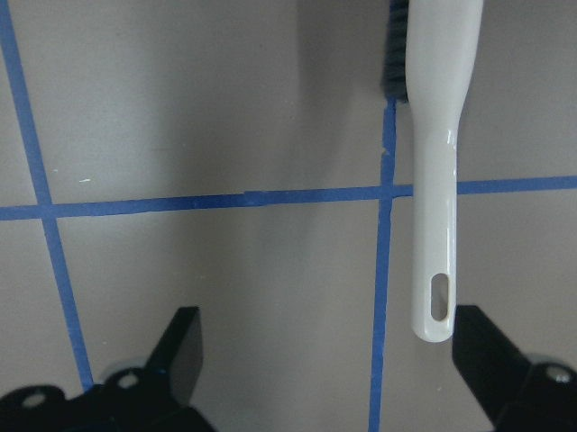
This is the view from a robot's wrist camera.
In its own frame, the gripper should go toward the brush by 6 centimetres right and 12 centimetres up.
